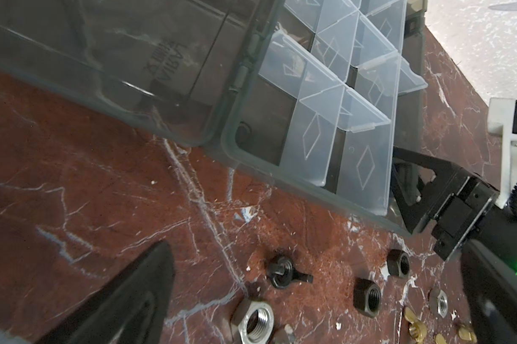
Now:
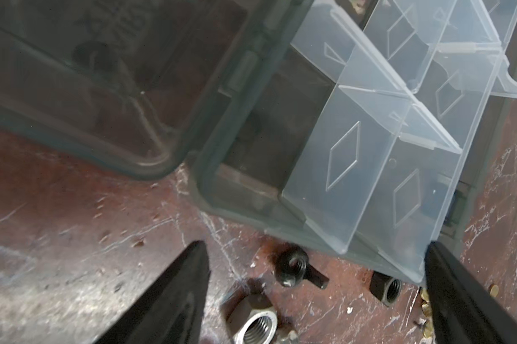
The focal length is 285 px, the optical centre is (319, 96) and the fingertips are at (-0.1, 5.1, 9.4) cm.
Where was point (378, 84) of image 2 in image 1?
[323, 84]
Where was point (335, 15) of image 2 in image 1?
[286, 40]
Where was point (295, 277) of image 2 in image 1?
[284, 280]
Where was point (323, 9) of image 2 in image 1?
[278, 38]
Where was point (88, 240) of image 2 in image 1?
[127, 234]
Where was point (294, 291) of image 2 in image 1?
[285, 298]
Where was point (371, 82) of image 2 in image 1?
[318, 85]
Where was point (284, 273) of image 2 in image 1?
[275, 275]
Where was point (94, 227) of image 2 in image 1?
[131, 223]
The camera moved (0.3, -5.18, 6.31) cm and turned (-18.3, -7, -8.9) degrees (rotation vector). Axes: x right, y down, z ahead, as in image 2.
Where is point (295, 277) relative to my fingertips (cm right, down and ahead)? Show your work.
In image 1: (284, 280)
Lens distortion: small
Without the rotation = (284, 280) rotated by (18.3, 7, 8.9) degrees = (304, 165)
Shift in y = 165 − 277 = -112 px
Pixels from centre = 165 − 96 = 69 px
Depth = (focal length × move down − pixels from centre × move ahead) ÷ shift = (285 × (-5.18) − 69 × 6.31) ÷ (-112) = (-1476.3 − 435.39) ÷ (-112) = -1911.69 ÷ (-112) = 17.1 cm
Right of the camera ≈ -1.4 cm
Down from the camera ≈ 10.2 cm
From the fingertips = (right, down, depth) − fingertips = (-1.4, 10.2, 17.1) − (-0.1, 5.1, 9.4) = (-1.3, 5.1, 7.7) cm
Is that point where the fingertips would close? no
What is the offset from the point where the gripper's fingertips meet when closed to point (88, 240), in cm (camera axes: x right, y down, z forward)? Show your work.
In image 1: (127, 234)
Lens distortion: small
Without the rotation = (127, 234) rotated by (18.3, 7, 8.9) degrees = (176, 105)
Shift in y = 105 − 240 = -135 px
Pixels from centre = 105 − 96 = 9 px
Depth = (focal length × move down − pixels from centre × move ahead) ÷ shift = (285 × (-5.18) − 9 × 6.31) ÷ (-135) = (-1476.3 − 56.79) ÷ (-135) = -1533.09 ÷ (-135) = 11.4 cm
Right of the camera ≈ -9.3 cm
Down from the camera ≈ 5.4 cm
From the fingertips = (right, down, depth) − fingertips = (-9.3, 5.4, 11.4) − (-0.1, 5.1, 9.4) = (-9.2, 0.3, 2.0) cm
Is that point where the fingertips would close? no
